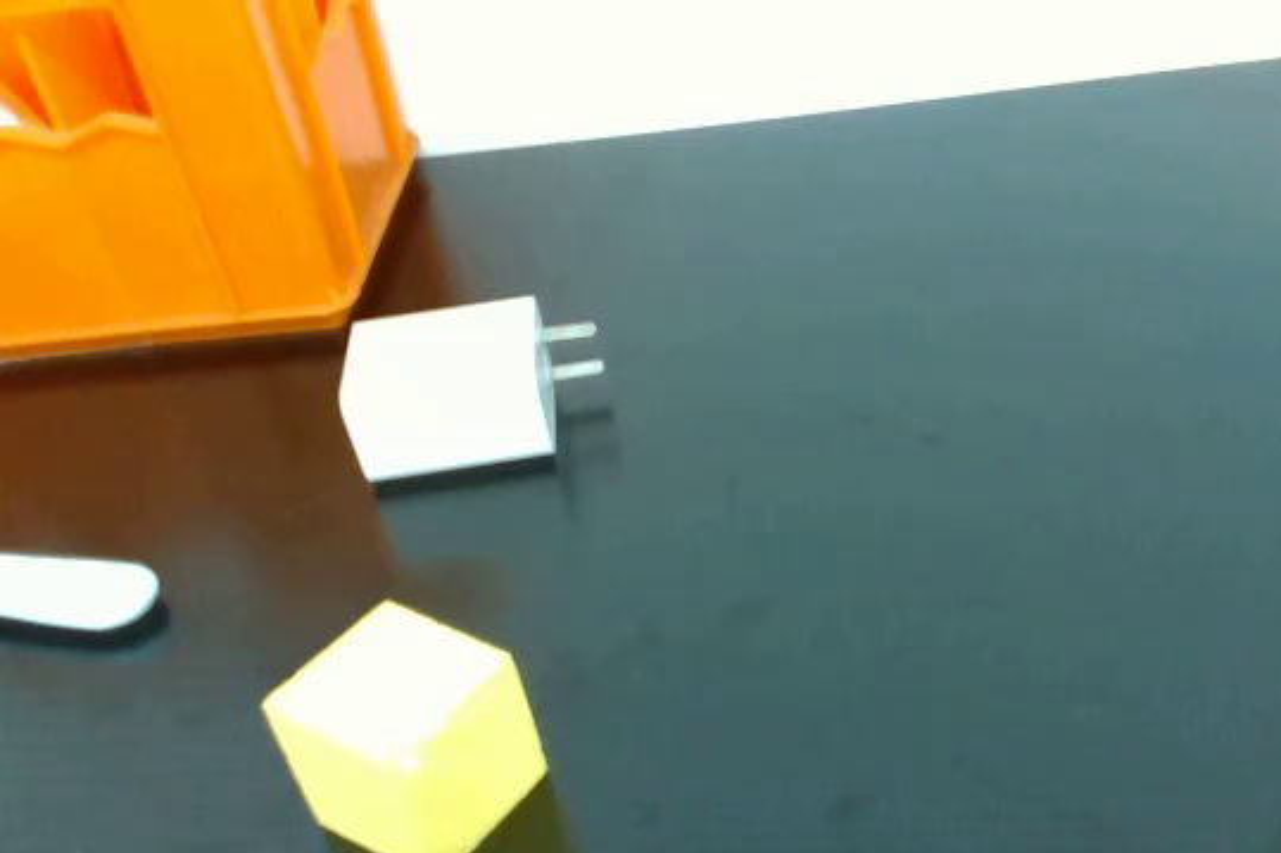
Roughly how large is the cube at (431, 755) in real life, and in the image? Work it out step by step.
Physical size ≈ 5.0 cm
Endpoints: (325, 649), (498, 822)
Size in the image = √((498 - 325)² + (822 - 649)²) = 245 px
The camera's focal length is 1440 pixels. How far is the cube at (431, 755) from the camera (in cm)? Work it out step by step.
Distance = focal length × physical size / size in the image = 1440 × 5.0 / 245 = 29.4 cm
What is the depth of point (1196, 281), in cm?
43.5
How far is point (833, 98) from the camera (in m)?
0.565
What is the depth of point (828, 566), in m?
0.353
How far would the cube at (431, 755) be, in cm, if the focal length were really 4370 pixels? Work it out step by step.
Distance = focal length × physical size / size in the image = 4370 × 5.0 / 245 = 89.2 cm
